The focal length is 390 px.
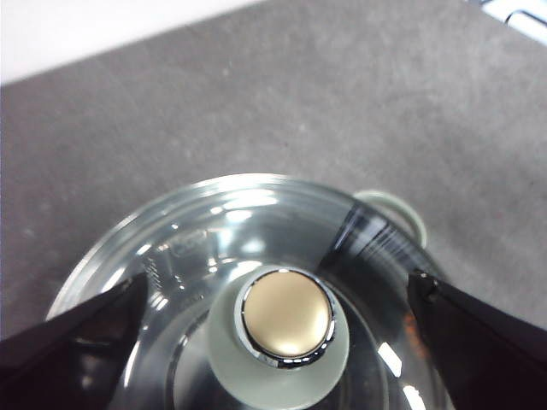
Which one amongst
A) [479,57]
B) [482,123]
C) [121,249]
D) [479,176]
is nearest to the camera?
[121,249]

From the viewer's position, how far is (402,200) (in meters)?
0.48

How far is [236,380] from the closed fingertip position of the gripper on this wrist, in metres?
0.08

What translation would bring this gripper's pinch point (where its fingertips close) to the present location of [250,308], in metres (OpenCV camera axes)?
(-0.013, 0.020, 0.043)

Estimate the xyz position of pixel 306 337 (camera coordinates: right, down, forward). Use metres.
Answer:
(0.012, 0.058, 0.171)

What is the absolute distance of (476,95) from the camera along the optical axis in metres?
0.63

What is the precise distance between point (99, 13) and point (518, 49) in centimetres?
72.5

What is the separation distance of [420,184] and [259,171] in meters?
0.21

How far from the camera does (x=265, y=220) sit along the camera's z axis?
0.972 feet

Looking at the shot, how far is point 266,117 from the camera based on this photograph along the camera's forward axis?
53.9 centimetres

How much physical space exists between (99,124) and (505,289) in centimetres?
51.4

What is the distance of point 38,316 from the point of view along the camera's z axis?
0.35 m

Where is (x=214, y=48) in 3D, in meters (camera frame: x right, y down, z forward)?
(-0.104, -0.251, 0.622)

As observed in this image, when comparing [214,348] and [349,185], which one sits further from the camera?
[349,185]

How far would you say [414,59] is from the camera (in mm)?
670

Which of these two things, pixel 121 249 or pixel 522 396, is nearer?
pixel 522 396

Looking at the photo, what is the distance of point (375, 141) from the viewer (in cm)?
53.7

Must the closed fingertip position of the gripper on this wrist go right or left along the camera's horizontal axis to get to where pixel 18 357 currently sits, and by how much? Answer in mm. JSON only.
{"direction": "left", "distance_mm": 53}

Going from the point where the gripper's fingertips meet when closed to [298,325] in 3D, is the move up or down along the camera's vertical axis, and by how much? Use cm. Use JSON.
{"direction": "down", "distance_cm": 2.7}

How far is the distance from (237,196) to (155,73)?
0.36 meters

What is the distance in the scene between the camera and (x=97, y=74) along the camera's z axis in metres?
0.55

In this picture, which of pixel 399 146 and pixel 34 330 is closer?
pixel 34 330

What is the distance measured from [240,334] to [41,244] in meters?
0.31

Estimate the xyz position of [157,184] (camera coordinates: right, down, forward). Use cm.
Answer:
(-14.0, -2.5, 44.6)

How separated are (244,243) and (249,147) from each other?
0.745ft

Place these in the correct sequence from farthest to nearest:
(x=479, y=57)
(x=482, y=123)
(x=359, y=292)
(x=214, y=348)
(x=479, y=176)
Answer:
(x=479, y=57) > (x=482, y=123) > (x=479, y=176) > (x=359, y=292) > (x=214, y=348)

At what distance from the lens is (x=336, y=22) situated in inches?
28.22
